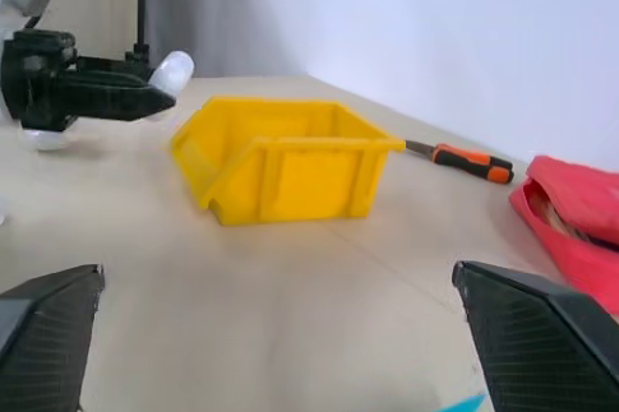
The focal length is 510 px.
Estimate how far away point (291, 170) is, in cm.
42.0
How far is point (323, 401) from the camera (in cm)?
27.1
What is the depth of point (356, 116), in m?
0.516
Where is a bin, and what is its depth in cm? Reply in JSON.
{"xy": [258, 160], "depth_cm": 40.3}
